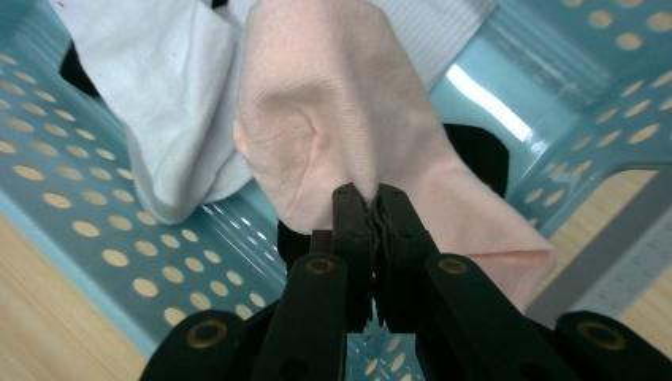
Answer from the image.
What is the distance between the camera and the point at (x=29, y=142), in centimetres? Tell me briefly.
The depth of the point at (x=29, y=142) is 13.7 centimetres.

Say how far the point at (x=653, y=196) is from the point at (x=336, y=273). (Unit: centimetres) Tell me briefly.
From the point at (x=653, y=196) to the point at (x=336, y=273) it is 9.4 centimetres.

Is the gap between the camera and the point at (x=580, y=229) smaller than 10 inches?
Yes.

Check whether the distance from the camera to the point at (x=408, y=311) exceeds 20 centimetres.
No.

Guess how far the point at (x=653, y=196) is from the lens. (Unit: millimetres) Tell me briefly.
Along the camera's viewing axis, the point at (x=653, y=196) is 95 millimetres out.

